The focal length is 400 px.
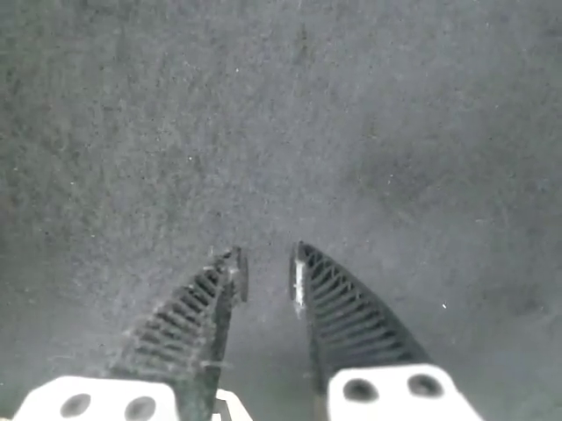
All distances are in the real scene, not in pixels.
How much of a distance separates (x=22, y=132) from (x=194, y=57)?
0.083m

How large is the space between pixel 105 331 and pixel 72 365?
0.091 feet

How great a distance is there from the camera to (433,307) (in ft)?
0.699

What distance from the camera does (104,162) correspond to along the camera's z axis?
0.182 m

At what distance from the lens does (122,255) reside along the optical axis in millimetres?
195

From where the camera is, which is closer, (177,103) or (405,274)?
(177,103)

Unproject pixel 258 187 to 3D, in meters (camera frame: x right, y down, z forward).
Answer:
(-0.008, -0.008, 0.189)

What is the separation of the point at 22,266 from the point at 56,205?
3.7 cm

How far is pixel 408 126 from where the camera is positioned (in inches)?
7.30

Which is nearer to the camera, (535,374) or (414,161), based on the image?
(414,161)

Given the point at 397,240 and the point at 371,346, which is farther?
the point at 397,240

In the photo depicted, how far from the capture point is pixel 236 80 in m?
0.176

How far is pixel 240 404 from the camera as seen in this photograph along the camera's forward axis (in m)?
0.223

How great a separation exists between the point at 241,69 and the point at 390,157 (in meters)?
0.079

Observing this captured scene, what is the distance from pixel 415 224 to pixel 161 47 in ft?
0.474

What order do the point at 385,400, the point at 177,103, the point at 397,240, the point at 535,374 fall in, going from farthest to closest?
the point at 535,374 → the point at 397,240 → the point at 177,103 → the point at 385,400

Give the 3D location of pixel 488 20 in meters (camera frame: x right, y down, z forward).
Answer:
(0.093, -0.080, 0.174)

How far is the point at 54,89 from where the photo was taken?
0.173m

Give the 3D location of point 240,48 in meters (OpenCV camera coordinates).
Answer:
(-0.015, -0.067, 0.172)

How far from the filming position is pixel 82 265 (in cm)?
19.6

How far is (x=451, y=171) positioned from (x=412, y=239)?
38 millimetres

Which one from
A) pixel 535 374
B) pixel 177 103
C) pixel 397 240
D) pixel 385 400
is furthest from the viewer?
pixel 535 374

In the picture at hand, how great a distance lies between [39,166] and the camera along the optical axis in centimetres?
18.1
